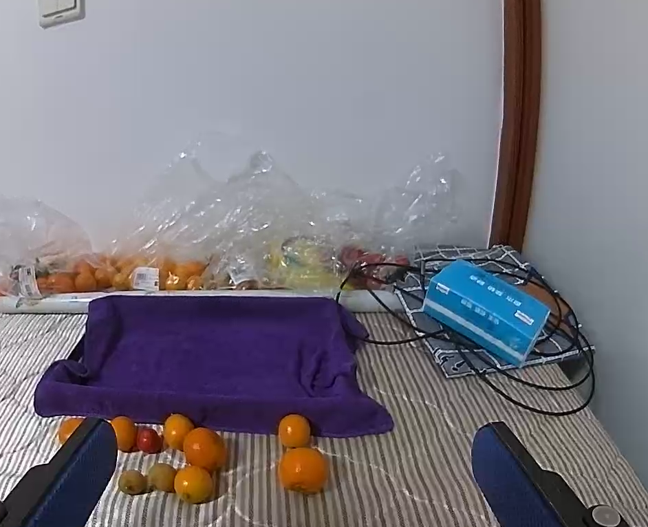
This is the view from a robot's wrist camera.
Question: depth from camera for the spot at pixel <69, 417>
Give it in cm. Tell me briefly.
Answer: Roughly 39.5 cm.

Question: Could you figure out which of the spot at pixel <571, 248> and the spot at pixel <470, 212> is farther away? Tell me briefly.
Answer: The spot at pixel <470, 212> is deeper.

Question: Using depth, how far is the spot at pixel <192, 257> from the spot at pixel <462, 68>, in cm? Tell me briefly.
Answer: It's about 57.6 cm.

